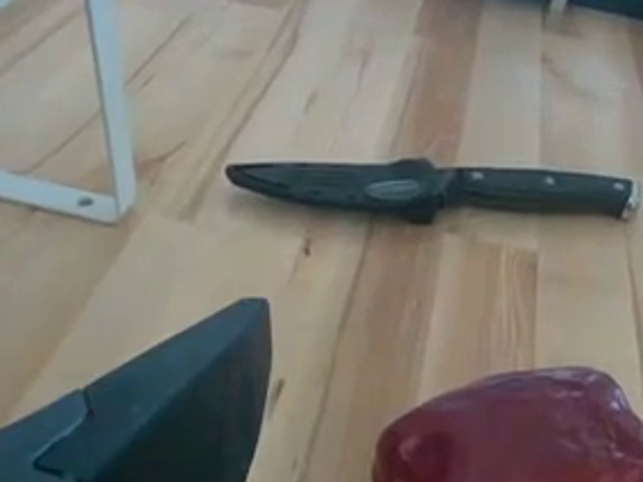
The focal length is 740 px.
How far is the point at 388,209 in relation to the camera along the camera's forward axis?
0.336 m

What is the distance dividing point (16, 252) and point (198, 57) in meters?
0.173

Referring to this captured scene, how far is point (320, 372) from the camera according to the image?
0.910 feet

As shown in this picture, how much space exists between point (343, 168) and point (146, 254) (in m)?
0.096

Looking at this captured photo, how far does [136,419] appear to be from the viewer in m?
0.071

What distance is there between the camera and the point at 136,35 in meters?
0.450

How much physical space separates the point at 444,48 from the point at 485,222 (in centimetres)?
17.1

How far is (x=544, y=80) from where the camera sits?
44.8 centimetres

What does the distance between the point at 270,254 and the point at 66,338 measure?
0.278ft

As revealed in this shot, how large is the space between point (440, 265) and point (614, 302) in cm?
7.9

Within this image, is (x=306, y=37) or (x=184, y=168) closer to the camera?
(x=184, y=168)

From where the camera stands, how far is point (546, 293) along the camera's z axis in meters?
0.313

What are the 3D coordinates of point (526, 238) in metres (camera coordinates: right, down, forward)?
(0.097, -0.001, 0.337)

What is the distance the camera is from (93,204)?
0.333m

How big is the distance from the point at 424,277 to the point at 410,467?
0.417ft

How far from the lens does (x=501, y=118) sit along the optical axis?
0.413 m

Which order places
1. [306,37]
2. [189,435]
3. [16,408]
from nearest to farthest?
[189,435]
[16,408]
[306,37]

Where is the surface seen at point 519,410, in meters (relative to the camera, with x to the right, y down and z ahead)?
(0.056, 0.047, 0.202)

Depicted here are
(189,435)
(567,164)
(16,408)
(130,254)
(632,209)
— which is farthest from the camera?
(567,164)

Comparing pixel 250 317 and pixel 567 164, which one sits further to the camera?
pixel 567 164

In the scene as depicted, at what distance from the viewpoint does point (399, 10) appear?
1.656 ft

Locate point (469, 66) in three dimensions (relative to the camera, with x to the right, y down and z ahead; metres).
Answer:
(0.095, -0.111, 0.455)

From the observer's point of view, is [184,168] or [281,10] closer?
[184,168]
